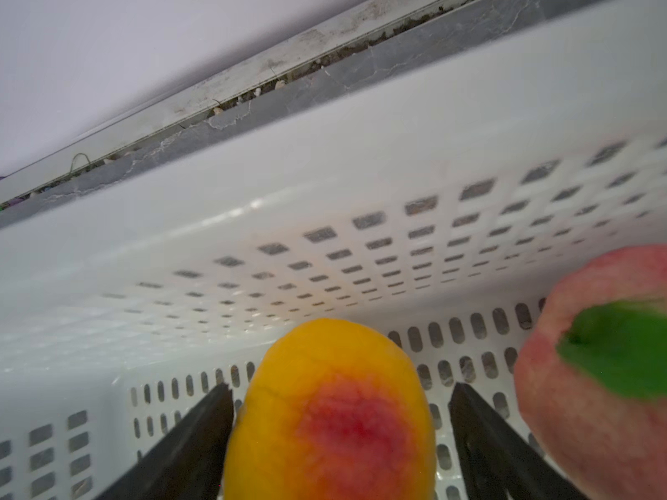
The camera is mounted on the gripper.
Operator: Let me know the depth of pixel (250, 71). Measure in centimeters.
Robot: Pixel (250, 71) sits about 16.7 centimeters away.
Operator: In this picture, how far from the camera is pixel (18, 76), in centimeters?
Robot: Roughly 14.2 centimeters.
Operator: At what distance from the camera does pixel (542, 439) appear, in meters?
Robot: Roughly 0.086 meters from the viewpoint.
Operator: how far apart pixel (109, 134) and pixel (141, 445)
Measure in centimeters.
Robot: My estimate is 18.1 centimeters.
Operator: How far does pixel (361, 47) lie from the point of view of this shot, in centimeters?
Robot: Close to 15.6 centimeters.
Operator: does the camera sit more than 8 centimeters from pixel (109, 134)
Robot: Yes.
